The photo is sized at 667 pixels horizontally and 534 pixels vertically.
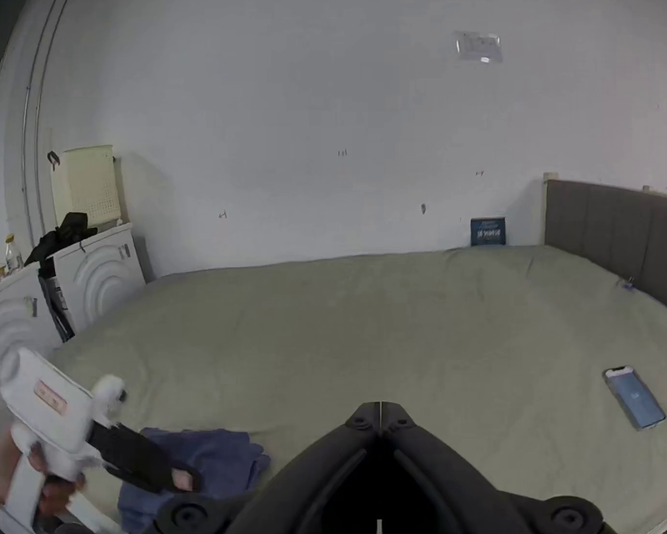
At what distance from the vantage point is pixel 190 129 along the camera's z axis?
4.040 feet

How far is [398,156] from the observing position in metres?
1.126

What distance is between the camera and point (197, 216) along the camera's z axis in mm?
1365

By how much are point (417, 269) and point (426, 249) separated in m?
0.362

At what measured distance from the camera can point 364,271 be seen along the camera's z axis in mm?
978

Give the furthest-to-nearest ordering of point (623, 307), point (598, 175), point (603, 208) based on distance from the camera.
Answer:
point (598, 175), point (603, 208), point (623, 307)

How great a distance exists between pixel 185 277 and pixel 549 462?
1.488 meters

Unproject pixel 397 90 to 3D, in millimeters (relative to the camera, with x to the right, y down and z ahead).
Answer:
(248, -783, 1037)

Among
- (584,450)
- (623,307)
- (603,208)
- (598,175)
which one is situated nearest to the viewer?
(584,450)

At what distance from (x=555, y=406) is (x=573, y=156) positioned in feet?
4.372

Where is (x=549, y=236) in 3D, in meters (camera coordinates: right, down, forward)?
(0.941, -0.151, 0.956)

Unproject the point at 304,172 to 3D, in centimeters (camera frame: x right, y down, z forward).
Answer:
(-14.2, -42.8, 121.5)

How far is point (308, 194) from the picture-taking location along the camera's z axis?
1.242 m

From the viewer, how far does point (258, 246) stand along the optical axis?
135.6 centimetres

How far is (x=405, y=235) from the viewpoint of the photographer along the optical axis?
1.225m

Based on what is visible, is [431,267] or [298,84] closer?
[431,267]

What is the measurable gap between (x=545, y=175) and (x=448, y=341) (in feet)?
3.572

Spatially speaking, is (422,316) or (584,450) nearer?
(584,450)

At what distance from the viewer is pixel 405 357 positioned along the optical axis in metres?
0.480

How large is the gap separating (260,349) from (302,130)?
38.44 inches

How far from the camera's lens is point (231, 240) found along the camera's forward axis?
1.373 meters

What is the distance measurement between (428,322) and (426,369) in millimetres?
157

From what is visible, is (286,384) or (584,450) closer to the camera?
(584,450)
